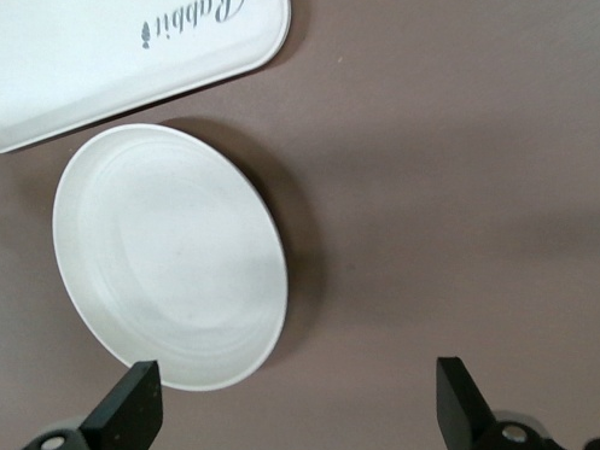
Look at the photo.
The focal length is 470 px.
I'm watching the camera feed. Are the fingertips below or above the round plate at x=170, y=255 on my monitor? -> In the camera image, the fingertips are below the round plate at x=170, y=255.
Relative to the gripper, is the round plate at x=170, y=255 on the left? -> yes
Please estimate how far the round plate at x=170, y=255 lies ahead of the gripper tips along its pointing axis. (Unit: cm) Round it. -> Around 20 centimeters forward.
